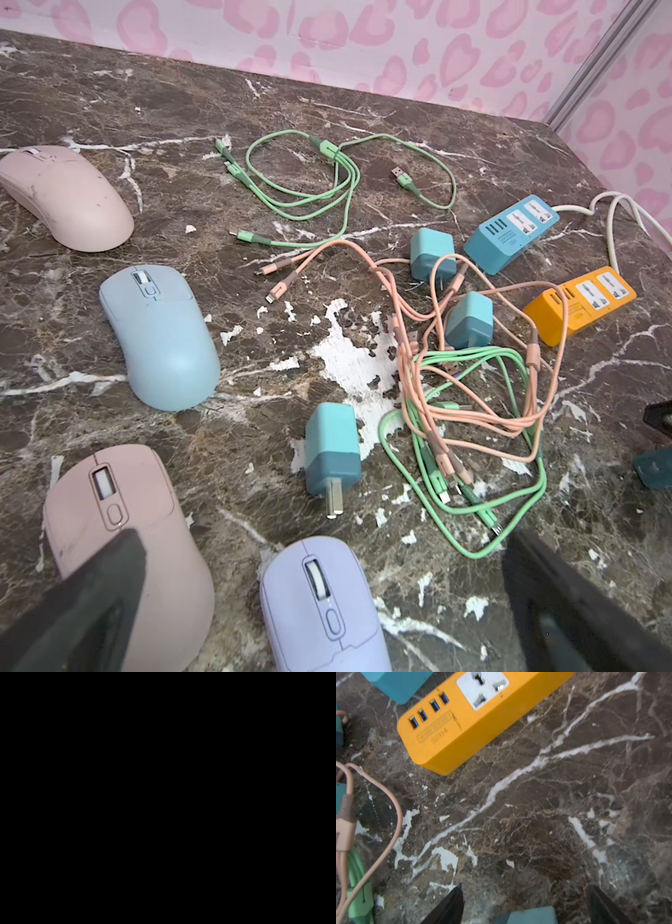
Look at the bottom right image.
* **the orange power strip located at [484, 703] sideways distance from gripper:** left 3.2cm
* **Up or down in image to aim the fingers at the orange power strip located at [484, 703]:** up
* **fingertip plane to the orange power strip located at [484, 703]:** 7.8cm
